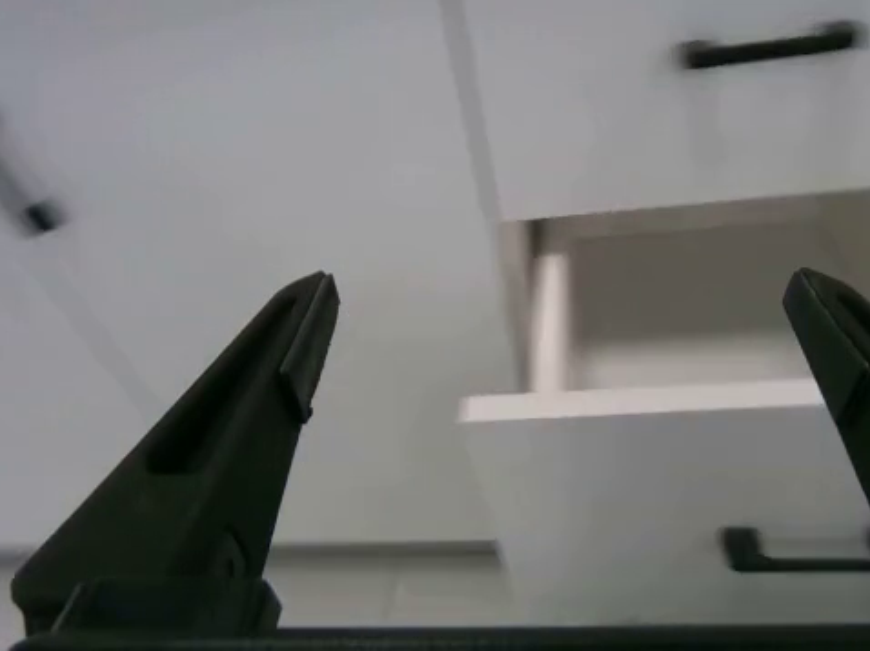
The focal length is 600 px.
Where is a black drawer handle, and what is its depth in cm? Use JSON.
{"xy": [838, 35], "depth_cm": 34.0}
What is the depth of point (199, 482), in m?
0.077
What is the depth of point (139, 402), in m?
0.586
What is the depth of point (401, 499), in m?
0.632
